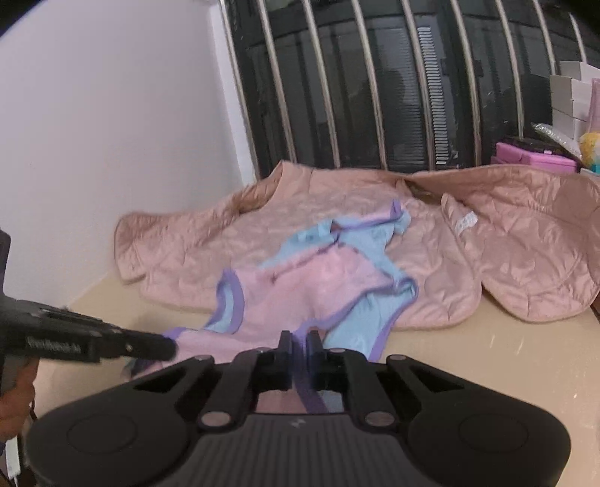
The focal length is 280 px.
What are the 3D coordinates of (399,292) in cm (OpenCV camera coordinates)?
(10.3, 2.2, 27.9)

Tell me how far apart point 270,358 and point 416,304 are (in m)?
0.220

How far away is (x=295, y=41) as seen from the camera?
621 mm

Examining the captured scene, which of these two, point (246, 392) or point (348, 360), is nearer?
point (246, 392)

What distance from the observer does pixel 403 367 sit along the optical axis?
0.260 feet

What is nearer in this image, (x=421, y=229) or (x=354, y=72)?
(x=421, y=229)

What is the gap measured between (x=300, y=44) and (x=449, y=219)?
2.171 ft

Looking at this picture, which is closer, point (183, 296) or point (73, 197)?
point (183, 296)

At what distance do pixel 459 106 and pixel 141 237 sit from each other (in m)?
0.928

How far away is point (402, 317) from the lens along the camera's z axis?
264 millimetres

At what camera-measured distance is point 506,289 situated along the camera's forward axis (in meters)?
0.251

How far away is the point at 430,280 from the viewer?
308 mm

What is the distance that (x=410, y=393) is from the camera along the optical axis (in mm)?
65

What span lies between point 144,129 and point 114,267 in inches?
14.49

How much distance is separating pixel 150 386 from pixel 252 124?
0.888 metres

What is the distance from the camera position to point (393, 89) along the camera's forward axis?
61.2 centimetres

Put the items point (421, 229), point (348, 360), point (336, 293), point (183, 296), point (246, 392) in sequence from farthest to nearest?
point (421, 229) → point (183, 296) → point (336, 293) → point (348, 360) → point (246, 392)

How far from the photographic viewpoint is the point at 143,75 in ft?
1.734

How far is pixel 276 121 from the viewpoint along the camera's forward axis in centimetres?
78.4

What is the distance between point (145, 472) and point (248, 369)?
0.159 ft

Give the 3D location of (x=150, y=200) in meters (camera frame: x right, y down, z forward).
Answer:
(-0.395, -0.187, 0.649)

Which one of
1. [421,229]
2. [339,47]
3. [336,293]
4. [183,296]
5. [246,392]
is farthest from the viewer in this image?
[339,47]

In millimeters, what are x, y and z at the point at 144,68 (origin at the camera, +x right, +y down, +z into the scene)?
(-425, -554, 523)
